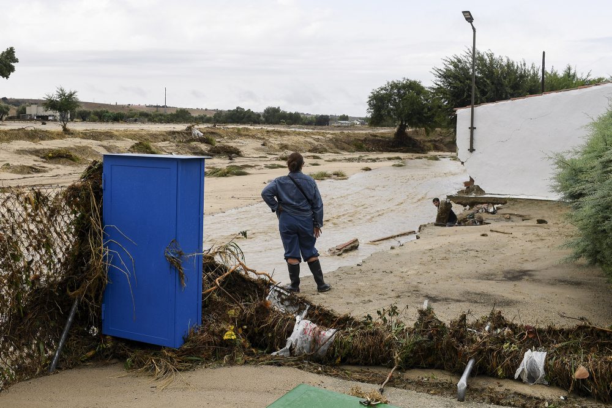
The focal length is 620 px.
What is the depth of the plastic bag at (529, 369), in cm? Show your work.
Endpoints: (531, 349), (531, 384)
True span ≈ 28.0 cm
Span in the image = 384 − 349 = 35 px
Depth = focal length × true span ÷ span in the image = 620 × 28.0 ÷ 35 = 496.0 cm
